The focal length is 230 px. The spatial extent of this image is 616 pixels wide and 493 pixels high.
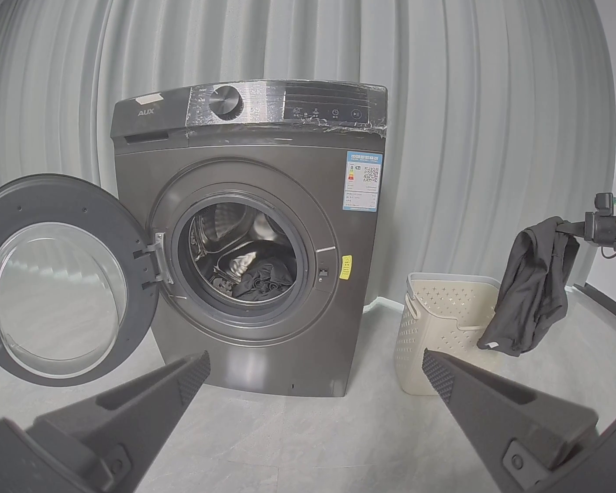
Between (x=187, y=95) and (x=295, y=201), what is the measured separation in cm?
31.3

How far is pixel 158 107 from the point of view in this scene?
37.4cm

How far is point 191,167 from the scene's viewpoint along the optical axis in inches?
16.83

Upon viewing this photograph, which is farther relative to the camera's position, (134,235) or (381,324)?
(381,324)

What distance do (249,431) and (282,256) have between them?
0.559m

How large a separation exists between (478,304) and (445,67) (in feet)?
3.329

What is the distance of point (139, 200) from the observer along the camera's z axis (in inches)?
17.79

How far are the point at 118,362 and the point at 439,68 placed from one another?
152.0cm

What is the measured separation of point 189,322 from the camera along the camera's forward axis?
1.844 ft

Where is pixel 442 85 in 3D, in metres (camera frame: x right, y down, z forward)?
(0.585, -0.700, 0.761)

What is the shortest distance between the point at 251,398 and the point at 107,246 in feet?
2.004

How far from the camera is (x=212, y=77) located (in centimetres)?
80.4

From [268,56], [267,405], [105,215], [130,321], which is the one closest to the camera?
[105,215]

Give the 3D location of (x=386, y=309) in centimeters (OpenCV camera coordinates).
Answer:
(41.3, 33.5, 113.9)

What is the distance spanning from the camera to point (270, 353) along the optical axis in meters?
0.583

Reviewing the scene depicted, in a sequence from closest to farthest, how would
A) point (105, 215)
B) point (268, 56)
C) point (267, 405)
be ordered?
point (105, 215), point (267, 405), point (268, 56)

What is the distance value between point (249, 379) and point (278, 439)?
0.200m

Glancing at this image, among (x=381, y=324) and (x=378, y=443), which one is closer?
(x=378, y=443)

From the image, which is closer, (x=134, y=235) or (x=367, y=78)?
(x=134, y=235)

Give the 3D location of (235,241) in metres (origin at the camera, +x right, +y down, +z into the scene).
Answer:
(-0.262, -0.017, 0.806)

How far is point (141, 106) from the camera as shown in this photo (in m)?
0.374

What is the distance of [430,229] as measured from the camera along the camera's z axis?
103.4cm

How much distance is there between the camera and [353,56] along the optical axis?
76.9 centimetres
